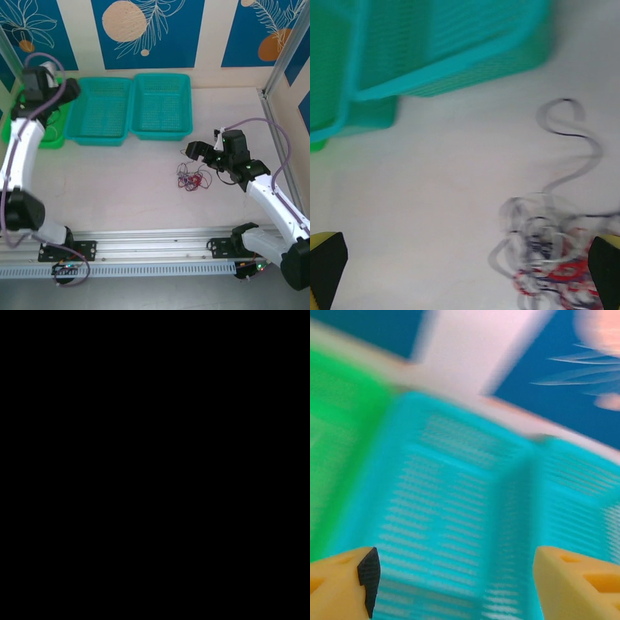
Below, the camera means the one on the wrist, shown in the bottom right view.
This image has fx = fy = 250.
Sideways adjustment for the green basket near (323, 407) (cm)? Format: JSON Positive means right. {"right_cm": -22.2}
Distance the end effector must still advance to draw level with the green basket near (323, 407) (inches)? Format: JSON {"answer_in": 14.0}
